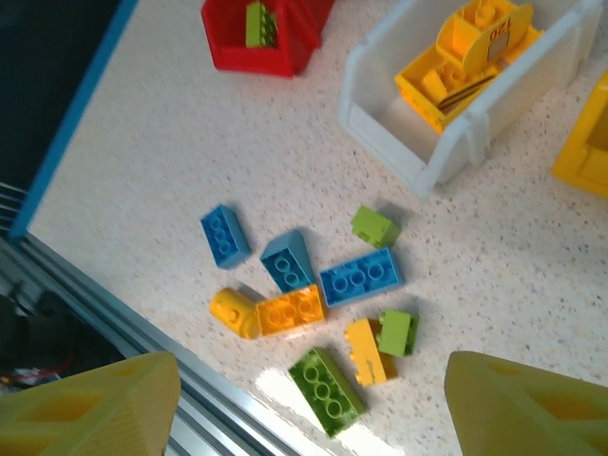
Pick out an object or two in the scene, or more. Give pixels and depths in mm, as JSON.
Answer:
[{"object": "dark green brick", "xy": [325, 391], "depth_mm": 301}, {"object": "red container", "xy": [238, 51], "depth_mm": 419}, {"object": "blue brick", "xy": [361, 276], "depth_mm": 316}]

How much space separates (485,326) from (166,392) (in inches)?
10.00

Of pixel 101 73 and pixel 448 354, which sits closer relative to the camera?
pixel 448 354

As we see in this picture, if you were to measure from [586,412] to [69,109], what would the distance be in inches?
32.70

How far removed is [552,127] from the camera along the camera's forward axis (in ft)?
0.950

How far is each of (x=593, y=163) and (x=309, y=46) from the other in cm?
29.8

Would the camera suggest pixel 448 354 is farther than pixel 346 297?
No

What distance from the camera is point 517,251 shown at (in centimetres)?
27.9

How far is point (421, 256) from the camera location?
0.311m

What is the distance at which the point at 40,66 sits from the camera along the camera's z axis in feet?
2.073

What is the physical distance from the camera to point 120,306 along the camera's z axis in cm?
46.7

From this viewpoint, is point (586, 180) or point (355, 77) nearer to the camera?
point (586, 180)

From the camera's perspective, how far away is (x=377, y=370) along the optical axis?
272mm

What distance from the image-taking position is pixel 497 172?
0.300 m

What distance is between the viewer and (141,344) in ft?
1.429

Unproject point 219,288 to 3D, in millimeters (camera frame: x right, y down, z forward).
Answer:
(-92, 61, 399)

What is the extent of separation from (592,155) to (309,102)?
0.268m

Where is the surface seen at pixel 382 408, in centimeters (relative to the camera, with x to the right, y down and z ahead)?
(6.1, 14.0, 29.3)
